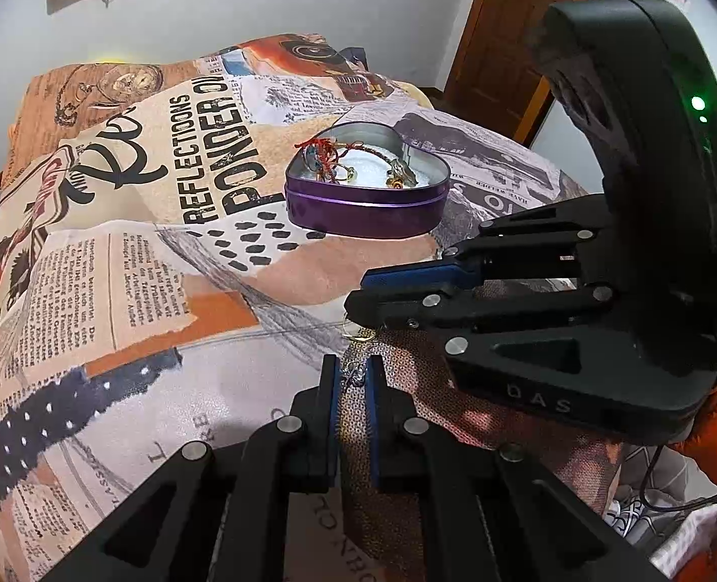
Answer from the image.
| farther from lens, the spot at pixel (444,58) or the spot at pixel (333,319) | The spot at pixel (444,58) |
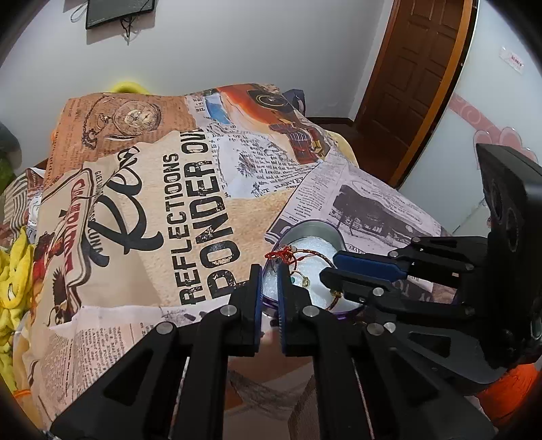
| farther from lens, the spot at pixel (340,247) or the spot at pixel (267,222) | The spot at pixel (267,222) |
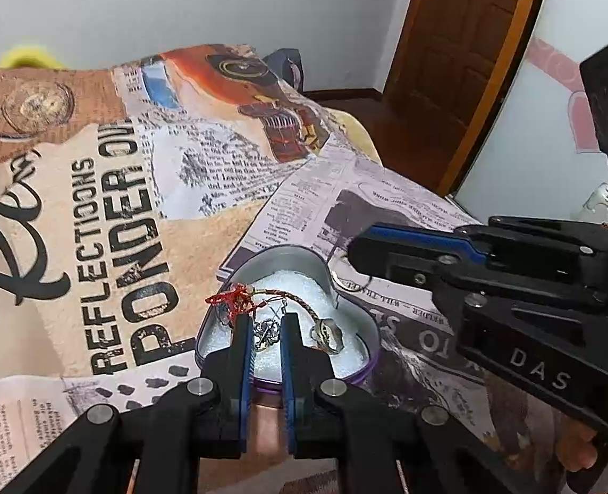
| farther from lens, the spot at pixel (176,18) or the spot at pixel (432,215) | The spot at pixel (176,18) |
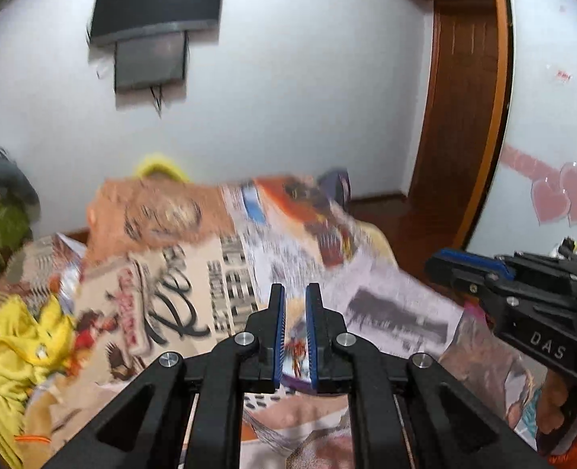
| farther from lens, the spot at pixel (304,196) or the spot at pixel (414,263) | The spot at pixel (414,263) |
